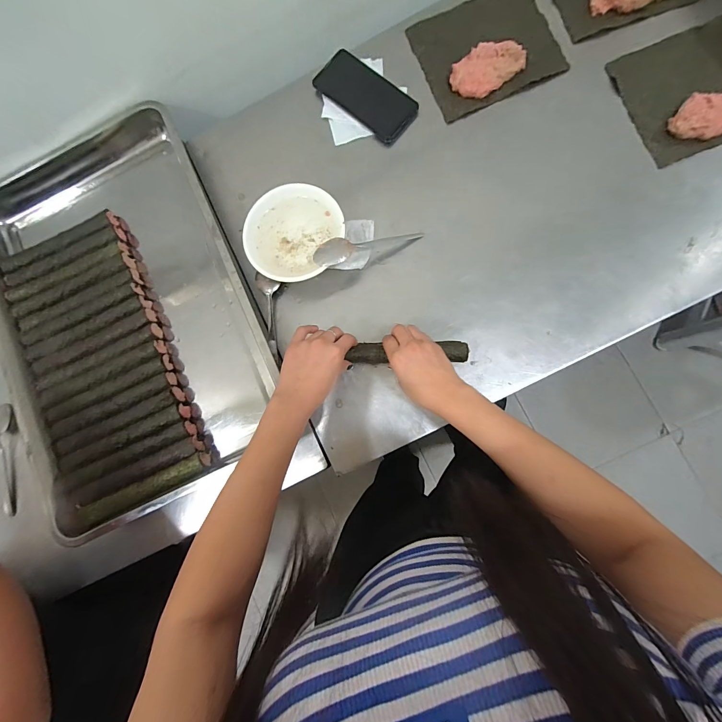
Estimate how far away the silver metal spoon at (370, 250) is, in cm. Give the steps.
Edges: (312, 258), (422, 234)
Physical size across the view ≈ 16.5 cm
Apparent size = √((422 − 312)² + (258 − 234)²) = 113 px
Focal length ≈ 340 px
Distance from the camera = focal length × physical size ÷ apparent size = 340 × 16.5 ÷ 113 = 49.6 cm
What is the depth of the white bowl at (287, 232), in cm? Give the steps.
Edges: (242, 234), (345, 234)
Physical size across the view ≈ 15.3 cm
Apparent size = 345 − 242 = 103 px
Distance from the camera = focal length × physical size ÷ apparent size = 340 × 15.3 ÷ 103 = 50.5 cm
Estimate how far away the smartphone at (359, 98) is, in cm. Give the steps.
Edges: (325, 64), (408, 128)
Physical size across the view ≈ 16.3 cm
Apparent size = √((408 − 325)² + (128 − 64)²) = 105 px
Distance from the camera = focal length × physical size ÷ apparent size = 340 × 16.3 ÷ 105 = 52.8 cm
